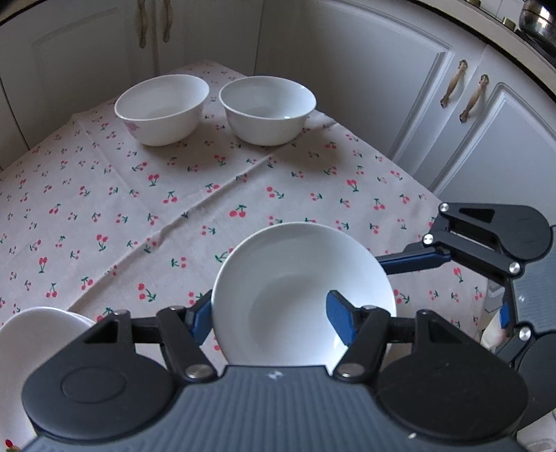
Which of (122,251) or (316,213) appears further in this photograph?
(316,213)

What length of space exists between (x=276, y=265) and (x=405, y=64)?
0.627 metres

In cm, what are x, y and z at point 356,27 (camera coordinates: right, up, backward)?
(20.7, 53.2, -48.6)

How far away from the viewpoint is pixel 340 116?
717 mm

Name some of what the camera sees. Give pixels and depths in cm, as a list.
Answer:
- white bowl (299,278): 17.0 cm

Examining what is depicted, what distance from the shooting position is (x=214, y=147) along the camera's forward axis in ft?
0.905

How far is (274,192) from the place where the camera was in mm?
252

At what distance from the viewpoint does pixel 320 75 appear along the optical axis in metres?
0.663

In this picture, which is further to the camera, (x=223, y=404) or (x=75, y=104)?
(x=75, y=104)

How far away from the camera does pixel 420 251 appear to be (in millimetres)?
144

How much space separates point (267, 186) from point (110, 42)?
0.533m

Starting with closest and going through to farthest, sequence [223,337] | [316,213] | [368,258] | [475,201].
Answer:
[223,337] → [368,258] → [316,213] → [475,201]

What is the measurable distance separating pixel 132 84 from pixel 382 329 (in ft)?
2.318

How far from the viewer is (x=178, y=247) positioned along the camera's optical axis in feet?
0.675

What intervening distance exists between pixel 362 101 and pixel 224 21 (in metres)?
0.465

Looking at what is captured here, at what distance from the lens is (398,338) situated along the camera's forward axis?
0.295 feet

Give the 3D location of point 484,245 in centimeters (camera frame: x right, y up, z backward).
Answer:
(13.4, -0.7, -12.6)

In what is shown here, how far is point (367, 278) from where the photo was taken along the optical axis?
159 mm
